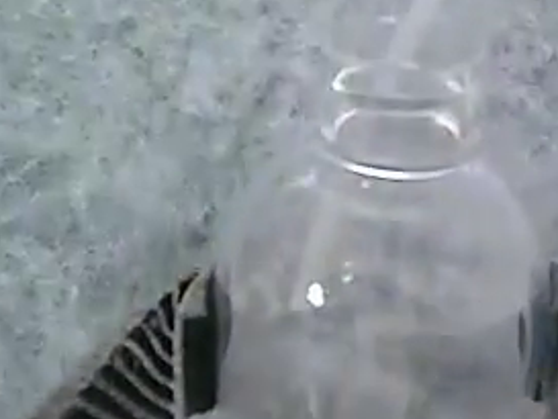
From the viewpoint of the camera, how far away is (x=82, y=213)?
267 mm

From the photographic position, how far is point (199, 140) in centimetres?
28.1

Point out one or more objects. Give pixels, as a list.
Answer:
- clear bottle (393, 291)

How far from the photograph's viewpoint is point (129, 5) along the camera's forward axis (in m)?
0.308

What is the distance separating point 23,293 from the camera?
0.835ft

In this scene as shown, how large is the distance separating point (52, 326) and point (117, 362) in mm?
148

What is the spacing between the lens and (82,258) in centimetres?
26.0

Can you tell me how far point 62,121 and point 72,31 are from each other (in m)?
0.035

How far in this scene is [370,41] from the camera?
1.009 feet

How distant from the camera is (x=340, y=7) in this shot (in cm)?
31.5

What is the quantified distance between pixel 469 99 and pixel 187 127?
0.300ft

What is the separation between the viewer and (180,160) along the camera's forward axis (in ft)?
0.911

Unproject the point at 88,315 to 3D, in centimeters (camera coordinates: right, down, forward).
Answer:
(-4.8, 2.7, 25.3)

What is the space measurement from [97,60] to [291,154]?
6.8cm

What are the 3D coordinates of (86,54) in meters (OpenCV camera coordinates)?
(-0.059, -0.049, 0.296)
